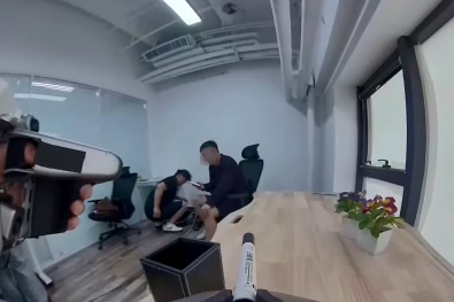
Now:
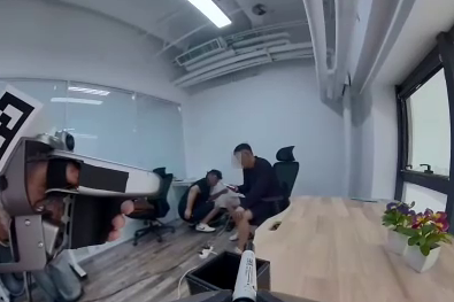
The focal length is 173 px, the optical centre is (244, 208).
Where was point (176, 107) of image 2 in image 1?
[141, 104]
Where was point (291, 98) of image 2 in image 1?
[257, 97]
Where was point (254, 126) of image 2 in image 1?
[221, 125]
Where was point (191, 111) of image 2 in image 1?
[157, 109]
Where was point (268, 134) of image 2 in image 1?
[234, 133]
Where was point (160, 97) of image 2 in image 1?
[125, 93]
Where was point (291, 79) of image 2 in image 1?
[258, 79]
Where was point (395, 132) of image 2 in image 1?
[356, 130]
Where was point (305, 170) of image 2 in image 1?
[269, 167]
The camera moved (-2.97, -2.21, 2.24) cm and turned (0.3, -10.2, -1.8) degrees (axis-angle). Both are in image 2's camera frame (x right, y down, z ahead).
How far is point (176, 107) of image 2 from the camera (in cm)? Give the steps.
In image 1: (141, 104)
Lens distortion: too large to triangulate
Estimated depth ≈ 311.4 cm
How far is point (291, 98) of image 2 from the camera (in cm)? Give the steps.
In image 1: (257, 97)
Lens distortion: too large to triangulate
Estimated depth ≈ 246.5 cm
